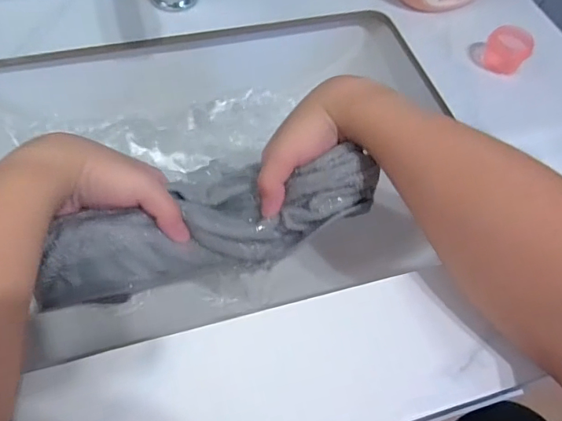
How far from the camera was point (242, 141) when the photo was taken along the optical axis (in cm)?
52.6

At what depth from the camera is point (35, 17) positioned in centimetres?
47.1

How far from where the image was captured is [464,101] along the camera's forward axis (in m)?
0.44

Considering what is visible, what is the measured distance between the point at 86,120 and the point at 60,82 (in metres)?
0.05

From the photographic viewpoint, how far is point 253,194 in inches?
15.21

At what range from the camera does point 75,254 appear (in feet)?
1.09

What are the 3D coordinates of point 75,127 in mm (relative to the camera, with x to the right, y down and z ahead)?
(-227, -92, 502)

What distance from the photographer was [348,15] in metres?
0.52

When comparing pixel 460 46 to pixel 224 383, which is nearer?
pixel 224 383

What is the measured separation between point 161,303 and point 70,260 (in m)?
0.11

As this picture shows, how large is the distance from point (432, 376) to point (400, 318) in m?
0.04

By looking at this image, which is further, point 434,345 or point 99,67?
point 99,67

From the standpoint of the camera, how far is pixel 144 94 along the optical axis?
1.739 ft

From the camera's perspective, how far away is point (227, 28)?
51.4 cm

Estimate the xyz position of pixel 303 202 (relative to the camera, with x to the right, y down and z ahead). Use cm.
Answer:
(1.8, -0.7, 37.1)

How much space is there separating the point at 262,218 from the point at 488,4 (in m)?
0.36

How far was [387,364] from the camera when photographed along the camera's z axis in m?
0.30

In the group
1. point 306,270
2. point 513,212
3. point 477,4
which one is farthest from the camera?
point 477,4

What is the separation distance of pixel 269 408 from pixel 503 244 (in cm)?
17.6

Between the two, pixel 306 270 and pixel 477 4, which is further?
pixel 477 4

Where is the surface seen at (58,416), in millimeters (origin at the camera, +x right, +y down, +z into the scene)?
(-131, 121, 267)

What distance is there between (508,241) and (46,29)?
0.46 metres

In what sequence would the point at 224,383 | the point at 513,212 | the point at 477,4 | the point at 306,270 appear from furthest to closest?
the point at 477,4
the point at 306,270
the point at 224,383
the point at 513,212
